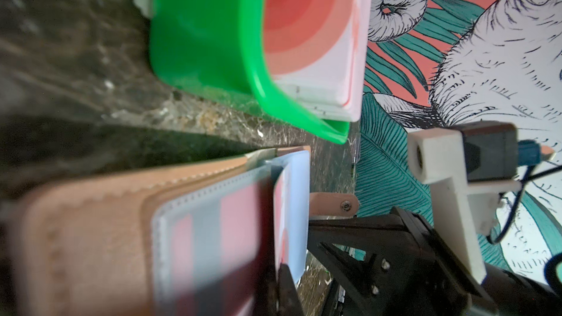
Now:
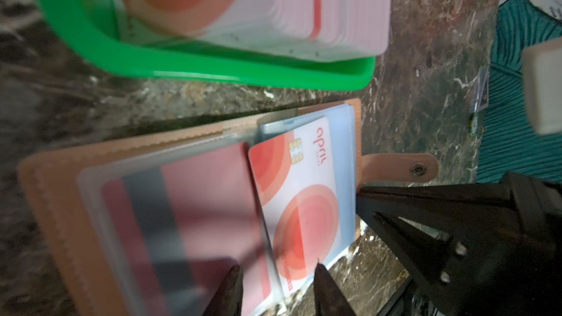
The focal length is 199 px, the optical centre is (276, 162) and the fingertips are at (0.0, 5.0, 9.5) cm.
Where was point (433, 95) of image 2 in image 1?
[339, 148]
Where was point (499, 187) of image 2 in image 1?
[396, 217]
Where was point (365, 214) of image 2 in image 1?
[312, 246]
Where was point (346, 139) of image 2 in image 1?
[306, 179]
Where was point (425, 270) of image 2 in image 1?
[359, 287]
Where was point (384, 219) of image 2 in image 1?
[326, 249]
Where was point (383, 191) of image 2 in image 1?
[326, 224]
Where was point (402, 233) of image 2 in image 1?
[339, 259]
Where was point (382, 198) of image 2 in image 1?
[327, 229]
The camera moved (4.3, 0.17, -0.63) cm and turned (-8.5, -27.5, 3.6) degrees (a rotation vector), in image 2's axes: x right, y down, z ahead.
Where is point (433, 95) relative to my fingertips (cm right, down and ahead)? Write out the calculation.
Match in image 1: (339, 148)
Lens distortion: small
Corrected for the turn = (339, 148) rotated by (8.5, 27.5, -3.6) degrees = (477, 97)
Parallax in x = 477 - 433 = 44 px
Pixels from centre = 477 - 276 = 201 px
Depth = (focal length · move right - pixels from centre · move ahead) / parallax = (199 · 4.3 - 201 · (-0.63)) / 44 = (855.7 - (-126.63)) / 44 = 982.33 / 44 = 22.3 cm
Right of the camera ≈ 17.7 cm
Down from the camera ≈ -7.1 cm
Offset = (right, down, depth) - fingertips = (17.7, -7.1, 22.3) - (0.0, 5.0, 9.5) = (17.7, -12.1, 12.8) cm
If I closed now, would that point be between the fingertips? no
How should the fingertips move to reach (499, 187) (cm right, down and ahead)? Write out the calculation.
Match in image 1: (396, 217)
Lens distortion: small
Corrected for the turn = (396, 217) rotated by (8.5, 27.5, -3.6) degrees = (596, 194)
Parallax in x = 596 - 499 = 97 px
Pixels from centre = 596 - 276 = 320 px
Depth = (focal length · move right - pixels from centre · move ahead) / parallax = (199 · 4.3 - 320 · (-0.63)) / 97 = (855.7 - (-201.6)) / 97 = 1057.3 / 97 = 10.9 cm
Right of the camera = (x - centre x) · depth / focal length = (499 - 276) · 10.9 / 199 = 12.2 cm
Down from the camera = (y - centre y) · depth / focal length = (187 - 162) · 10.9 / 199 = 1.4 cm
Offset = (right, down, depth) - fingertips = (12.2, 1.4, 10.9) - (0.0, 5.0, 9.5) = (12.2, -3.6, 1.4) cm
If I closed now, would that point be between the fingertips? no
